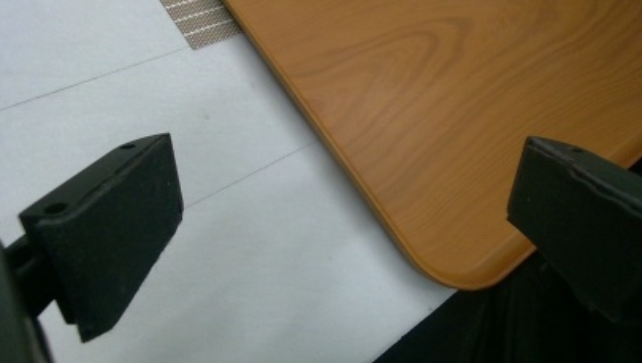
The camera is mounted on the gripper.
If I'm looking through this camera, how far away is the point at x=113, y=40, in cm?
19.9 cm.

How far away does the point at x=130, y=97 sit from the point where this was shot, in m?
Looks like 0.186 m.

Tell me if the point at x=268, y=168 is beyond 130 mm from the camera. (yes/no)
yes

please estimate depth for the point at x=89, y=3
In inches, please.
I'd estimate 8.1 in.

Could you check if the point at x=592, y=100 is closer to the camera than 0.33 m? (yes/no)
yes

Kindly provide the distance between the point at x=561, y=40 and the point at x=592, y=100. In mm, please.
roughly 55 mm

